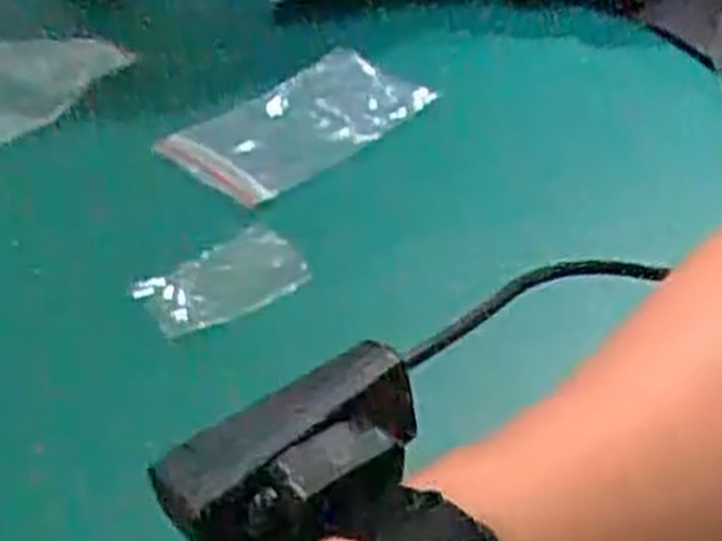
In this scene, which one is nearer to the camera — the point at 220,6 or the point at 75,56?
the point at 75,56

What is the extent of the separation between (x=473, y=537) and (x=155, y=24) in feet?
1.75

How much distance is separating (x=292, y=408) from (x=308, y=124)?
0.829ft

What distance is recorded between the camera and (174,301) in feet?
1.39

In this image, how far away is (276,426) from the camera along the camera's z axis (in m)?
0.28

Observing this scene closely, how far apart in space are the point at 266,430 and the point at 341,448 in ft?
0.08

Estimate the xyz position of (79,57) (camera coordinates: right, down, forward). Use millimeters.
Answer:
(-142, -107, 543)

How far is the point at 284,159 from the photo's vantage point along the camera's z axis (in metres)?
0.49

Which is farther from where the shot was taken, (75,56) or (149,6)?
(149,6)

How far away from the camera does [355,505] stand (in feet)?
0.83

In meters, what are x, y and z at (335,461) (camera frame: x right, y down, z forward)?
(-0.006, 0.046, 0.261)

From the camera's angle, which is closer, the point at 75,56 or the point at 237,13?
the point at 75,56

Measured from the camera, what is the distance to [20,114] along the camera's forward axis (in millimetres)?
517

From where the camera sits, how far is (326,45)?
2.245 ft

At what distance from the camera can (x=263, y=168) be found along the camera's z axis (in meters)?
0.49

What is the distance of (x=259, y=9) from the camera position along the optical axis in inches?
26.43

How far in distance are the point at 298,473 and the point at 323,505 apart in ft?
0.03

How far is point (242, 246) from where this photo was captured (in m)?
0.44

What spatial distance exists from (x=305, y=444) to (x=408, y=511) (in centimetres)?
3.1

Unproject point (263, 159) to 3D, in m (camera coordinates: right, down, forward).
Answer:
(-0.044, -0.051, 0.491)

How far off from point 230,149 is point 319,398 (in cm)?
24.0
